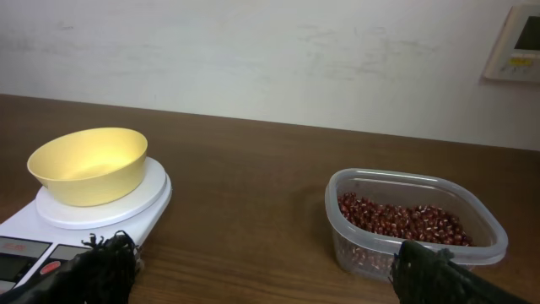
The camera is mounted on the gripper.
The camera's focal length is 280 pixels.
Prompt: Looking at the image, how far left or right of the fingertips is the white scale at column 44, row 232?
Response: 23.7 cm to the left

Prompt: how far r the fingers from the pale yellow bowl at column 87, row 165
Response: 35.8 cm

Prompt: Compute the depth of the white scale at column 44, row 232 in camera coordinates.
Response: 28.6 cm

